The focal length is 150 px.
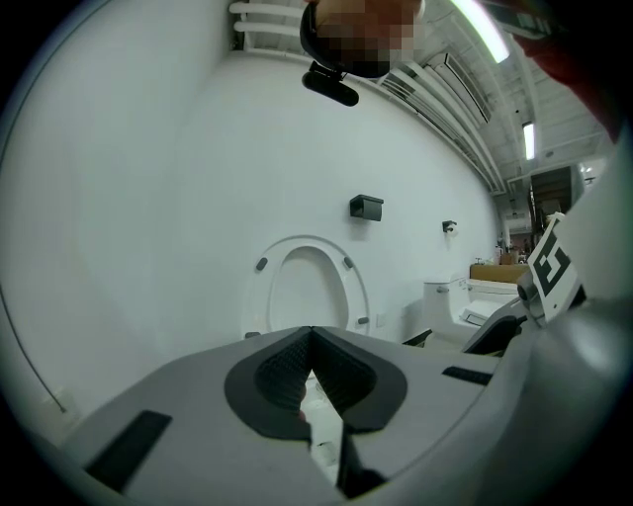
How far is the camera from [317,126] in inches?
31.46

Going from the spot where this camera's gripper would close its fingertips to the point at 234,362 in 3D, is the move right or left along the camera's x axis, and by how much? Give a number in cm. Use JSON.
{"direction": "left", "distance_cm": 4.7}

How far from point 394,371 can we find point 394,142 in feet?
5.157

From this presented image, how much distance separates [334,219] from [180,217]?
30.93 inches

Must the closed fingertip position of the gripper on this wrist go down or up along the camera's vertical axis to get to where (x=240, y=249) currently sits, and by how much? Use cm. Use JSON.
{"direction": "up", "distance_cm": 7.3}

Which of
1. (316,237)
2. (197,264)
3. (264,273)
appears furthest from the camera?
(197,264)

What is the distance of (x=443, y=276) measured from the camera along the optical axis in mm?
817

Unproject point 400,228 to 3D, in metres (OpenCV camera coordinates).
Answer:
(0.614, -0.180, 0.982)

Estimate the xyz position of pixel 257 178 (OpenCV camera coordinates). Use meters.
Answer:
(-0.288, -0.381, 0.678)

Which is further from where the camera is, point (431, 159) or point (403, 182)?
point (431, 159)

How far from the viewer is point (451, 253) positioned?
126.9 centimetres

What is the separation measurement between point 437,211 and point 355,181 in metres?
1.002

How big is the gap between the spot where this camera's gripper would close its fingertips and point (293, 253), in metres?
0.335

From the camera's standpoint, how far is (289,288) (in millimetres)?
419

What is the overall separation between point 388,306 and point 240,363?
1065mm

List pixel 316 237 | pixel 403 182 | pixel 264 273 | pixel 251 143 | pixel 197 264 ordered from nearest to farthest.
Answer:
pixel 264 273 < pixel 316 237 < pixel 197 264 < pixel 251 143 < pixel 403 182

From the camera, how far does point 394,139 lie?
1.044 metres

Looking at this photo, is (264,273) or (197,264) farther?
(197,264)

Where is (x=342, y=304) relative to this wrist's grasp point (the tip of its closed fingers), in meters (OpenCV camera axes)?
(0.077, 0.102, 0.325)

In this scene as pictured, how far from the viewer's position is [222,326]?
601mm

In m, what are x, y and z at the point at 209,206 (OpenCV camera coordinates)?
(-0.498, -0.226, 0.601)

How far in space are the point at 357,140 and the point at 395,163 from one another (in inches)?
14.59

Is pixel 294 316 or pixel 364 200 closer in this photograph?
pixel 294 316

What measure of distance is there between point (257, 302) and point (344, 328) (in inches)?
10.12

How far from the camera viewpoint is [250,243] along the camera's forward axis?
2.174 ft

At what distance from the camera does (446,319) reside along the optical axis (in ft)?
2.242

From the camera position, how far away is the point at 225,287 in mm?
617
